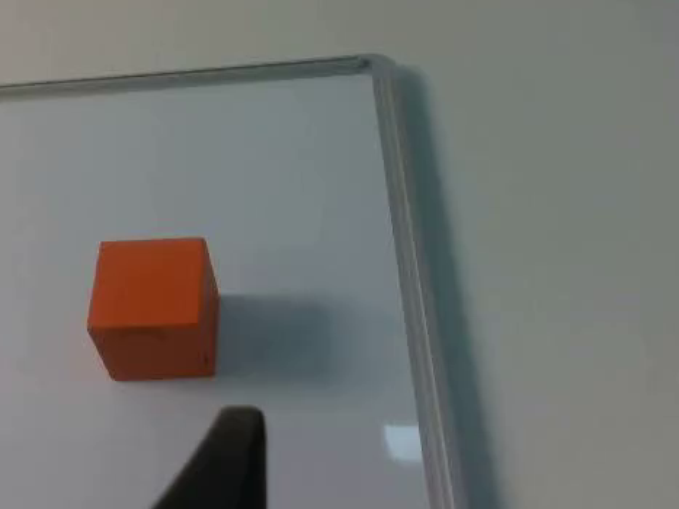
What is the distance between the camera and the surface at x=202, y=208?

50.1 cm

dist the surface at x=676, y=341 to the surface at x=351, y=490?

17.5 cm

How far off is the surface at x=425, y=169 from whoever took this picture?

51.8 cm

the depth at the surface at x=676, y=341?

43.5 cm

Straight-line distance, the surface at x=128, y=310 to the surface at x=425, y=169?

20.5 cm

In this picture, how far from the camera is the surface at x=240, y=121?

54.6 cm

